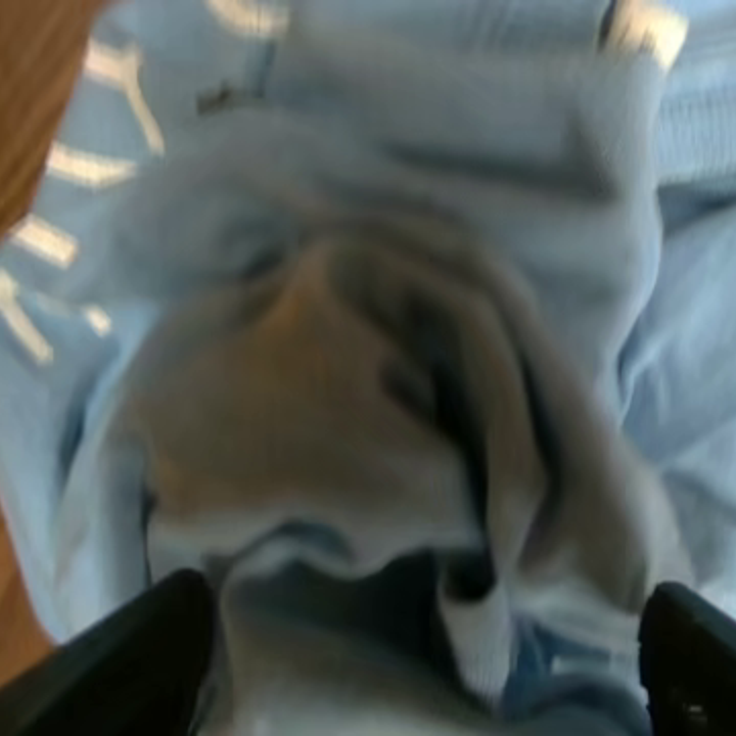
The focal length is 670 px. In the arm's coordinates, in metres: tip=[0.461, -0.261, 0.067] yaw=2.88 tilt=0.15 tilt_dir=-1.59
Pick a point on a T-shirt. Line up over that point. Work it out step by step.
T-shirt: at (391, 411)
Going straight down, the gripper lands at: (427, 565)
Offset right in the picture ~ -0.006 m
Offset up in the picture ~ 0.025 m
Picture right, in the arm's axes = (cos(yaw), sin(yaw)) = (cos(2.88), sin(2.88)) = (-0.966, 0.259)
Picture up, in the arm's axes = (-sin(yaw), cos(yaw)) = (-0.259, -0.966)
Move = offset right * picture right + offset up * picture up = -0.006 * (-0.966, 0.259) + 0.025 * (-0.259, -0.966) = (-0.001, -0.026) m
Goal = tip + move = (0.461, -0.261) + (-0.001, -0.026) = (0.460, -0.287) m
Length of the move = sqrt((-0.001)**2 + (-0.026)**2) = 0.026 m
Lined up already (within 0.02 m)? 0.026 >= 0.02, so no
